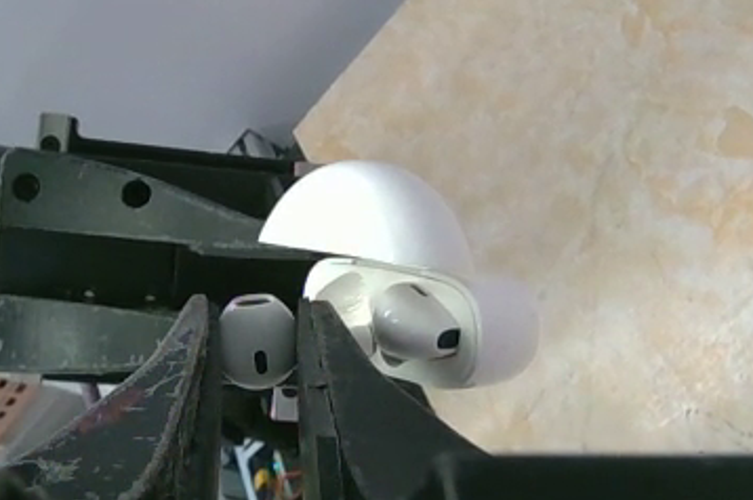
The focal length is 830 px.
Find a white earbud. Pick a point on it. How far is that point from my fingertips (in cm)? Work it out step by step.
Where the fingertips would meet: pixel (271, 312), depth ≈ 14.9 cm
White earbud: pixel (257, 328), depth ≈ 14.6 cm
Ahead = object depth - fingertip depth = 14.6 - 14.9 = -0.3 cm
Right of the fingertips ≈ -0.2 cm
Down from the fingertips ≈ 0.3 cm
Total distance = sqrt(ahead^2 + right^2 + down^2) = sqrt((-0.3)^2 + (-0.2)^2 + 0.3^2) = 0.5 cm
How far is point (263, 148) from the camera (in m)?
0.811
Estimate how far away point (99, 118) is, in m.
0.762
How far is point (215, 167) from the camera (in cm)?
24.8
